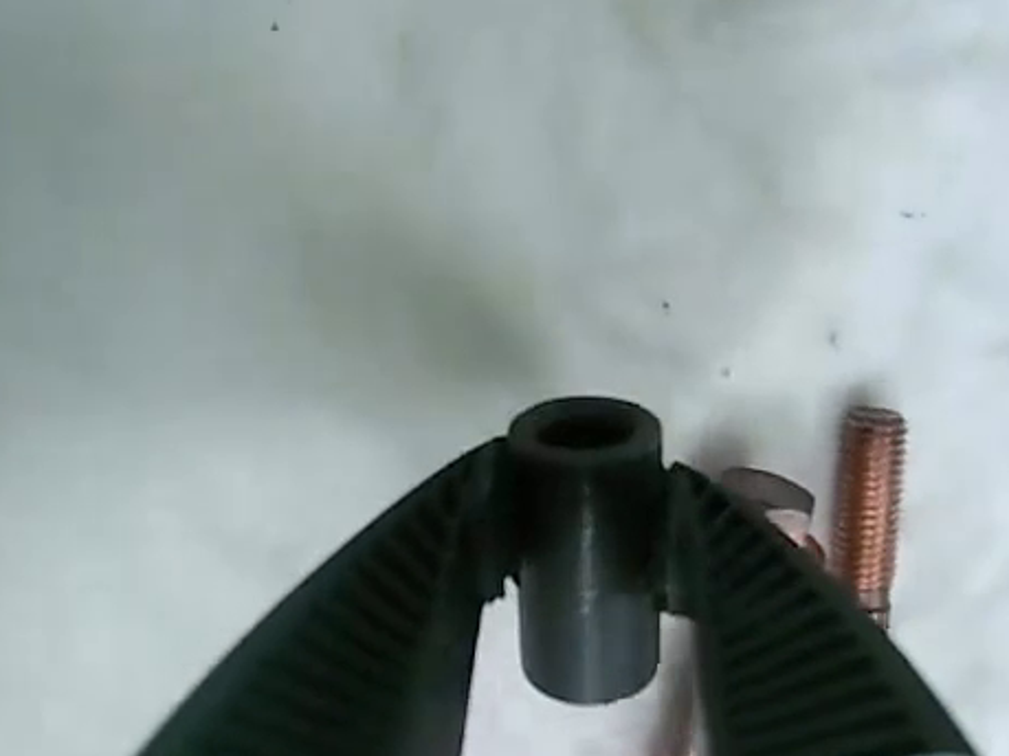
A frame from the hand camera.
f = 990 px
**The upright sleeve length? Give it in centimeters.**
roughly 4.2 cm

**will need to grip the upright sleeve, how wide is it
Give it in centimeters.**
roughly 2.1 cm

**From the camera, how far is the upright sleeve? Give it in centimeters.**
roughly 12.9 cm

